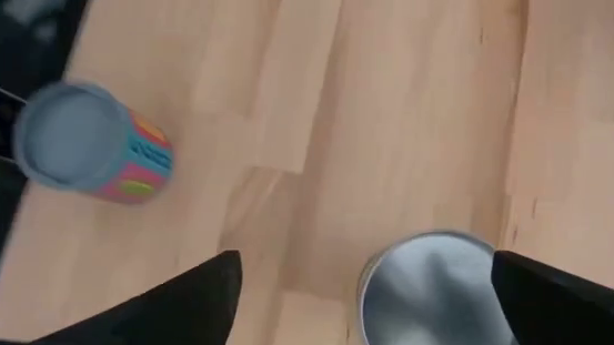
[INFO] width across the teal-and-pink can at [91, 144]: 0.059m
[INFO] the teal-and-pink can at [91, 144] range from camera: 0.207m
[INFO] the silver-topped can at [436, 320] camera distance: 0.144m
